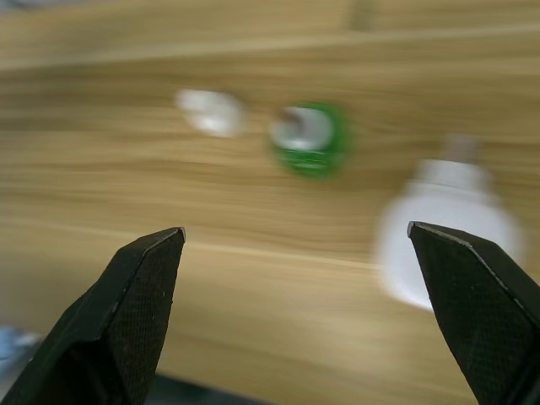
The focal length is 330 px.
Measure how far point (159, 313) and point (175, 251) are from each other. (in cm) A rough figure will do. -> approx. 2 cm
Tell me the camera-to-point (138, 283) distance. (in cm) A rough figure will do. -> approx. 7 cm
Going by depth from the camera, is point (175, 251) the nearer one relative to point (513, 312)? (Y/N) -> N
